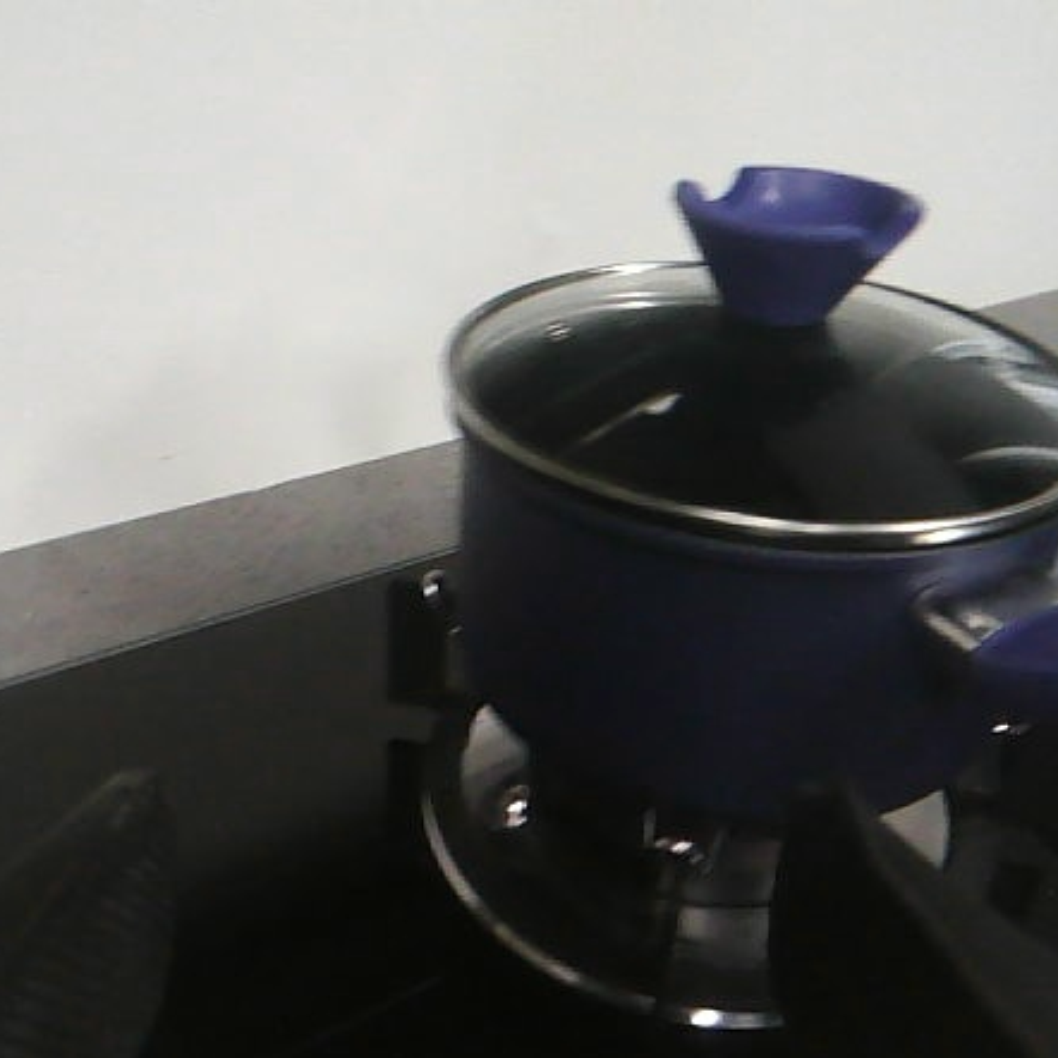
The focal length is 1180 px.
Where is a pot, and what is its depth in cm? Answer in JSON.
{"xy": [774, 489], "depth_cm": 25.0}
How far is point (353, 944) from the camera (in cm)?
33.2
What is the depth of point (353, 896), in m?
0.346
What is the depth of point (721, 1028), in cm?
30.2
